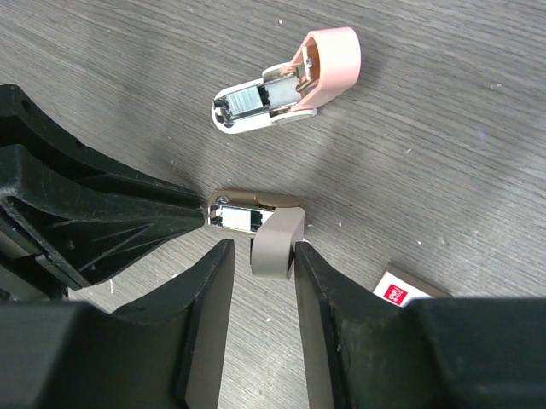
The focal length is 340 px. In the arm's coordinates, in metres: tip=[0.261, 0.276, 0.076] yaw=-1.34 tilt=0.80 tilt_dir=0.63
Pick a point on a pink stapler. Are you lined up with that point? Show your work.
Pink stapler: at (288, 93)
Spot straight below the gripper: (263, 248)
Offset right in the picture ≈ -0.002 m
Offset up in the picture ≈ 0.073 m
Picture right, in the arm's axes = (cos(yaw), sin(yaw)) = (cos(-1.34), sin(-1.34)) = (0.229, -0.973)
Picture up, in the arm's axes = (-sin(yaw), cos(yaw)) = (0.973, 0.229)
Move = offset right * picture right + offset up * picture up = -0.002 * (0.229, -0.973) + 0.073 * (0.973, 0.229) = (0.071, 0.019) m
Target = tip + move = (0.261, 0.276) + (0.071, 0.019) = (0.332, 0.295) m
Distance to move = sqrt(0.071^2 + 0.019^2) = 0.073 m
Lined up (within 0.02 m)? 0.073 >= 0.02, so no
